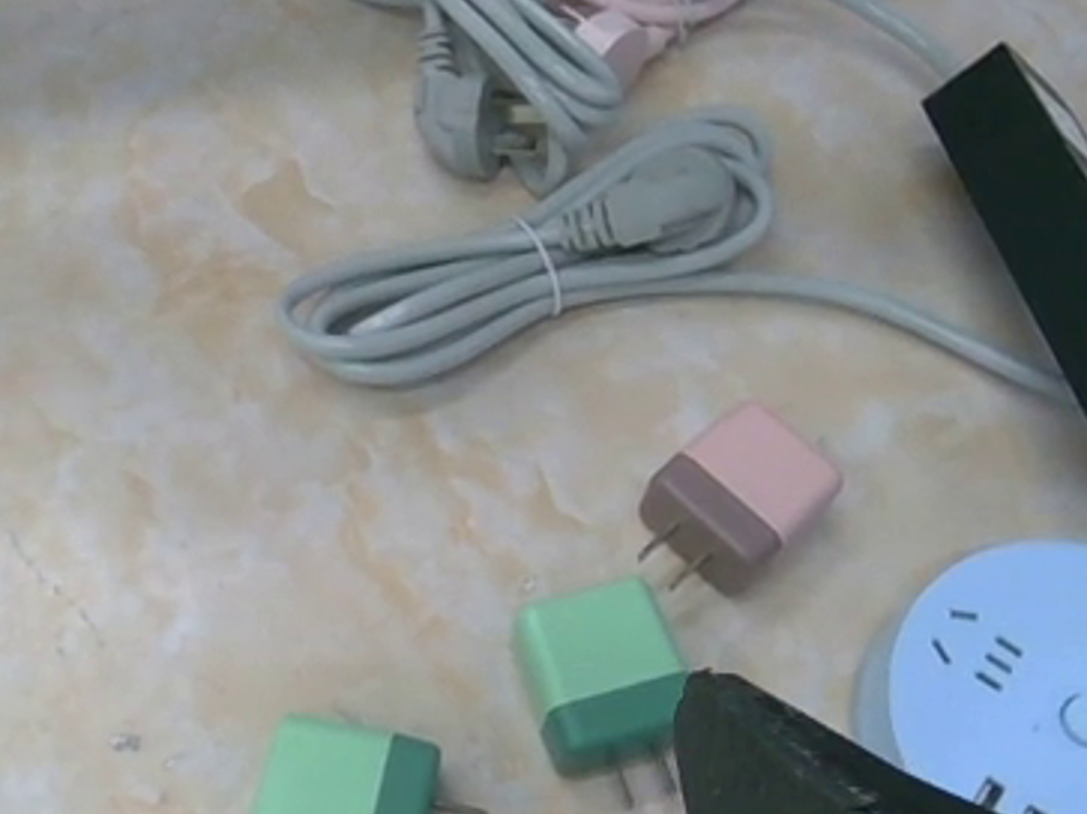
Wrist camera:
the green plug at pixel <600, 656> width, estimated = 4.2 cm
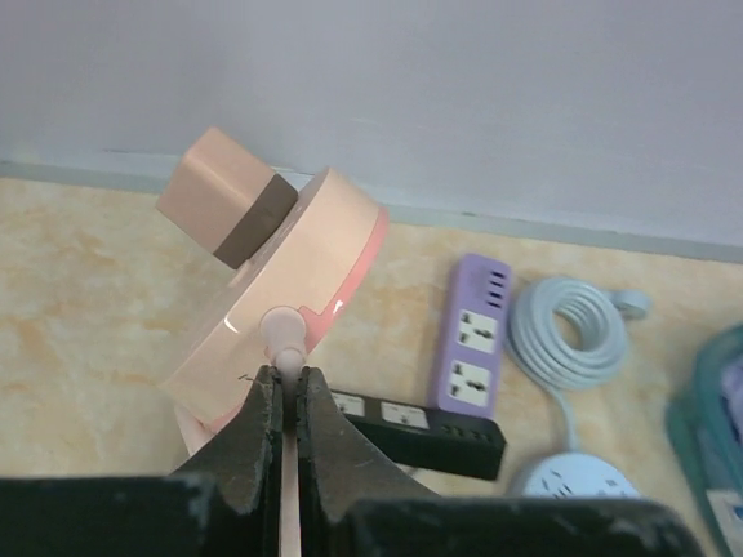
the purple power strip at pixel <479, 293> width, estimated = 5.6 cm
